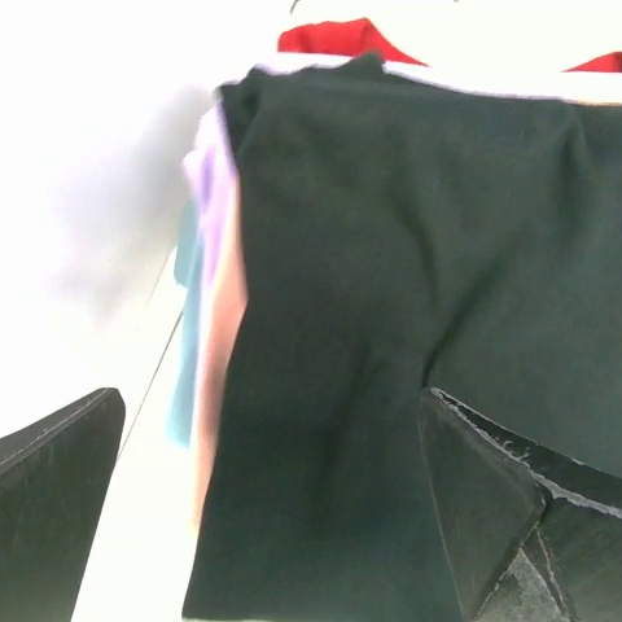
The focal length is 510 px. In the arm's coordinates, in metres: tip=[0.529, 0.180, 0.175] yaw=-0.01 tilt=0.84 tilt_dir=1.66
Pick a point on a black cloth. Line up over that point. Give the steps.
Black cloth: pixel (496, 252)
Spot straight below the gripper: (283, 381)
Error right in the picture: about 0.081 m
Error up in the picture: about 0.049 m
Picture right, in the arm's axes = (cos(yaw), sin(yaw)) = (cos(-0.01), sin(-0.01)) = (1.000, -0.010)
Picture up, in the arm's axes = (-sin(yaw), cos(yaw)) = (0.010, 1.000)
Move = error right * picture right + error up * picture up = 0.081 * (1.000, -0.010) + 0.049 * (0.010, 1.000) = (0.081, 0.048) m
Goal = tip + move = (0.529, 0.180) + (0.081, 0.048) = (0.610, 0.228) m
Length of the move = sqrt(0.081^2 + 0.048^2) = 0.094 m
Already lined up (within 0.02 m)? 0.094 >= 0.02, so no
